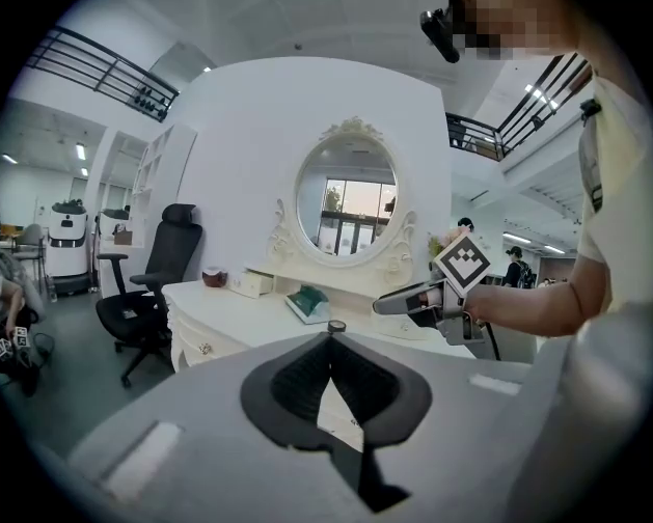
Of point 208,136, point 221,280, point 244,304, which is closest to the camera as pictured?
point 244,304

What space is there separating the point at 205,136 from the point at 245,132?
581mm

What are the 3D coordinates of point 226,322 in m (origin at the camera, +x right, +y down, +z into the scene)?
(-0.250, 0.155, 0.343)

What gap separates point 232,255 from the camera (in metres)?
0.825

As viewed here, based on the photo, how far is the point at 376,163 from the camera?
2.039 ft

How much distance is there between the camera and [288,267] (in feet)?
2.330

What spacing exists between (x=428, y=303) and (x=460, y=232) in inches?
14.87

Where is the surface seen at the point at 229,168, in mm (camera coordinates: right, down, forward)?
(-629, -601, 828)

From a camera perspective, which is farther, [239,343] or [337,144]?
[337,144]

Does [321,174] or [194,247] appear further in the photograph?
[194,247]

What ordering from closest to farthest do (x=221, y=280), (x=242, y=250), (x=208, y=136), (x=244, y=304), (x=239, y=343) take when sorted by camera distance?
(x=239, y=343), (x=244, y=304), (x=221, y=280), (x=242, y=250), (x=208, y=136)

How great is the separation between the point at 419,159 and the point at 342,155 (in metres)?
0.363

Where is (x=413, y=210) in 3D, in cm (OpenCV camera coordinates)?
(34.2, -20.0, 54.9)

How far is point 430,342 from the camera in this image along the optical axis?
36.6 centimetres

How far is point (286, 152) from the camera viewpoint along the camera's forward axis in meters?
0.704

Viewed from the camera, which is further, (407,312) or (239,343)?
(239,343)

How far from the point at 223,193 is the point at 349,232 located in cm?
83.2

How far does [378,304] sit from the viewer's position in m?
0.247

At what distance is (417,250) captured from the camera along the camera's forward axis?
596 millimetres

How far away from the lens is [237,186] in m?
0.807

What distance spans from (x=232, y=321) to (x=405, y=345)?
17.73 inches

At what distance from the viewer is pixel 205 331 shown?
0.328m

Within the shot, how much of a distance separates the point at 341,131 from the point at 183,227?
1169mm
